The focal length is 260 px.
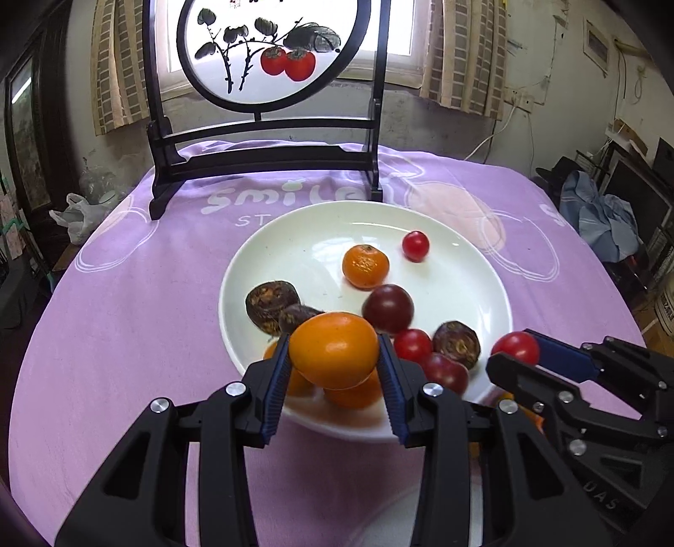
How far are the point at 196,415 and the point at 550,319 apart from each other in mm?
337

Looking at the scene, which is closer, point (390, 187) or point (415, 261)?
point (415, 261)

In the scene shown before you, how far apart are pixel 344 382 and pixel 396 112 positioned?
3.359 feet

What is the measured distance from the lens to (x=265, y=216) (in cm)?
31.2

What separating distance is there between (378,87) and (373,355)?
0.35 m

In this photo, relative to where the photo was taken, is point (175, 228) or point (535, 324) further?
point (175, 228)

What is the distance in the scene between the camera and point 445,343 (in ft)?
0.58

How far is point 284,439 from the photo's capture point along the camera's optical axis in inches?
5.95

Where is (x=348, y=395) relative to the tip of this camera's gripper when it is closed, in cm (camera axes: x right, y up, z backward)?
(0.9, -3.7, -1.4)

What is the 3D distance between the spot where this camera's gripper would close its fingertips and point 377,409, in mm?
71

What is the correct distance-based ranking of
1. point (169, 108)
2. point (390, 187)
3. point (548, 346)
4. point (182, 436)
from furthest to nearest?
point (169, 108), point (390, 187), point (548, 346), point (182, 436)

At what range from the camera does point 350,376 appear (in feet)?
0.32

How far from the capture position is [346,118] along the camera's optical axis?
1.045 ft

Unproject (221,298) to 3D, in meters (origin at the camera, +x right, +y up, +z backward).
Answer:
(-0.088, -0.017, -0.191)

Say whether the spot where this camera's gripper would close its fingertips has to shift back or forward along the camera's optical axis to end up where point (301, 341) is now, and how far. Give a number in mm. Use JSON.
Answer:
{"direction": "back", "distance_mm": 27}

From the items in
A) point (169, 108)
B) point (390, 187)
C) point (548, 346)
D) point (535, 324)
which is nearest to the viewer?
point (548, 346)

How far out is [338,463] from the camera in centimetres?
14.1

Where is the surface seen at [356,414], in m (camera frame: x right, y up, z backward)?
(0.015, -0.091, -0.153)

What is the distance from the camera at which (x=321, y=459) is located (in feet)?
0.47

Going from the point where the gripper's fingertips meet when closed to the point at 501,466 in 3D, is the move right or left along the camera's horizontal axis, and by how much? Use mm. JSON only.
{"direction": "right", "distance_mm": 46}

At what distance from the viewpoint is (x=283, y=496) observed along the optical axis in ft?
0.40

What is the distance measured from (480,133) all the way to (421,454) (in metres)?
1.15

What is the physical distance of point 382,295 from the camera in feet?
0.62

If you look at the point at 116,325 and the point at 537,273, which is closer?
the point at 116,325

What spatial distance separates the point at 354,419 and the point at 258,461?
7.4 centimetres

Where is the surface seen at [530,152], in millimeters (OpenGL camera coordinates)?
(947, 599, -861)

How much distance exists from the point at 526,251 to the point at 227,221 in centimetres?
41.1
